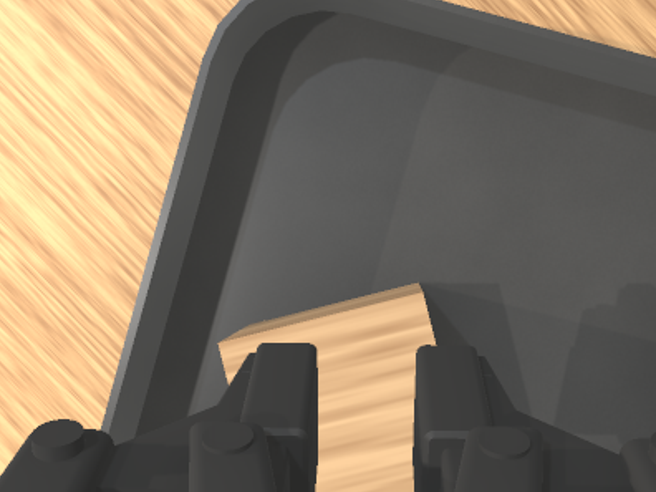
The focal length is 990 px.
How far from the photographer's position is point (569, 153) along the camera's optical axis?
0.861 ft

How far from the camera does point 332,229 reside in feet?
0.876

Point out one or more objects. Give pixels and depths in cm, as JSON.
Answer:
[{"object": "tray", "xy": [514, 232], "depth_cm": 26.4}, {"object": "block", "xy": [356, 400], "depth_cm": 22.0}]

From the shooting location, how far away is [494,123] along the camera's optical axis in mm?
264

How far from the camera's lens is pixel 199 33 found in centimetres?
27.2

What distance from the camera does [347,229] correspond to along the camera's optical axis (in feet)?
0.875

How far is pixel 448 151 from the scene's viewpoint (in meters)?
0.265

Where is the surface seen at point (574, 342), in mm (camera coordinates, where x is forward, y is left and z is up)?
(263, -66, -26)

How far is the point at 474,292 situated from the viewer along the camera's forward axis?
0.868 feet

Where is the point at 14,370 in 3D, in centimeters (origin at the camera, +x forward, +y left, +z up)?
(27.7, 8.7, -3.5)

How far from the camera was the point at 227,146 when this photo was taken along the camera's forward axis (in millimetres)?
269
